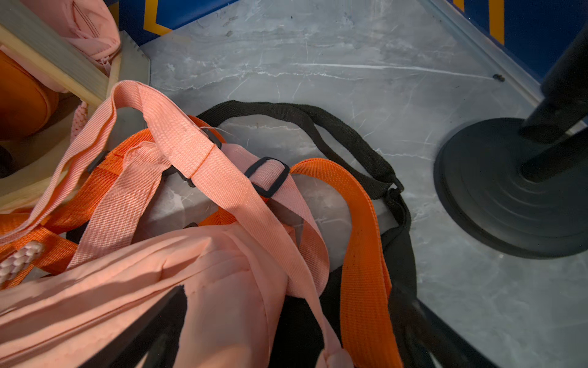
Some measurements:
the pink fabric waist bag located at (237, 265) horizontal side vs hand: left
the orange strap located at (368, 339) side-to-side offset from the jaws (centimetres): right 5.0
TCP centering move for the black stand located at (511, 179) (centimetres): right 17.8, then up 1.5
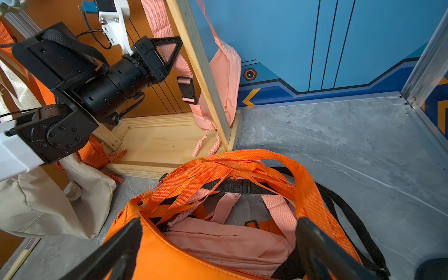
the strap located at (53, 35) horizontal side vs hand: left
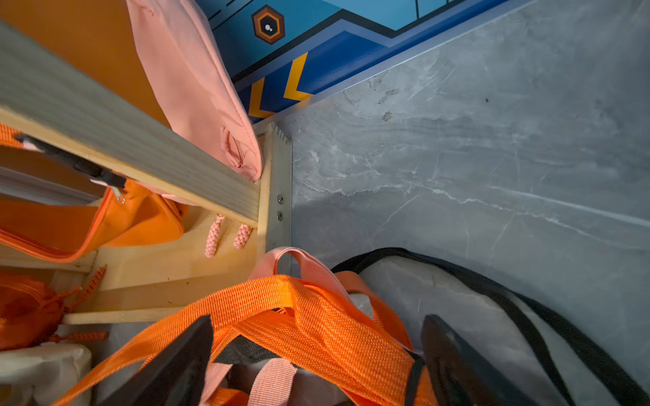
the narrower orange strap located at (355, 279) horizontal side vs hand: right
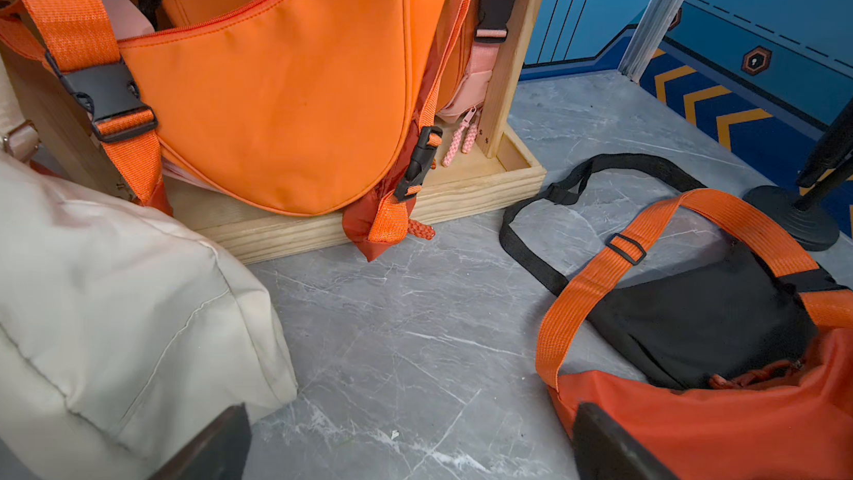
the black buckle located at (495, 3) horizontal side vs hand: right
